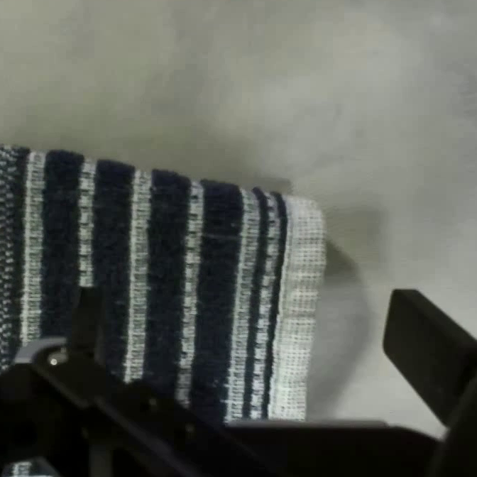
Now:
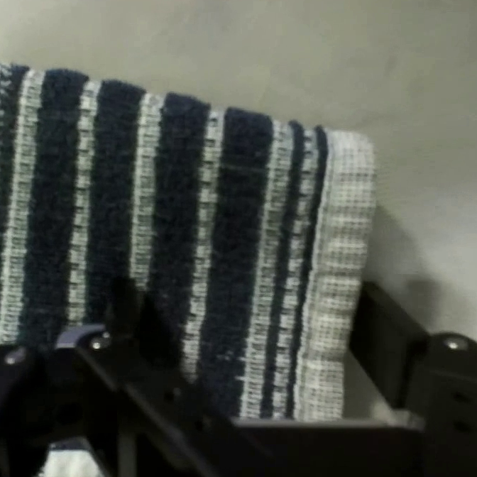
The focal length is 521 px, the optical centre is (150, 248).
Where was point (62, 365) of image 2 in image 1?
on the gripper
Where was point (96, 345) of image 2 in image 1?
on the gripper
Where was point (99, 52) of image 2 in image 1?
[88, 116]
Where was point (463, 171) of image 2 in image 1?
[398, 200]
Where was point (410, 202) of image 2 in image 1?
[356, 230]
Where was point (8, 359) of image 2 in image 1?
on the gripper
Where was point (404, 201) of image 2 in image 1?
[352, 230]
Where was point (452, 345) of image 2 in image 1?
on the gripper
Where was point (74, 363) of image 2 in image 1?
on the gripper
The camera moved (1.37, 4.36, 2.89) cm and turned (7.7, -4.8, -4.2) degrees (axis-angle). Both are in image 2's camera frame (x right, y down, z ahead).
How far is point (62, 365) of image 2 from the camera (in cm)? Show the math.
Match in image 1: it moves with the camera, so can't triangulate
Estimated depth: about 12.1 cm
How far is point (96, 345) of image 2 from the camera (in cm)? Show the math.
Match in image 1: it moves with the camera, so can't triangulate
Estimated depth: about 11.9 cm
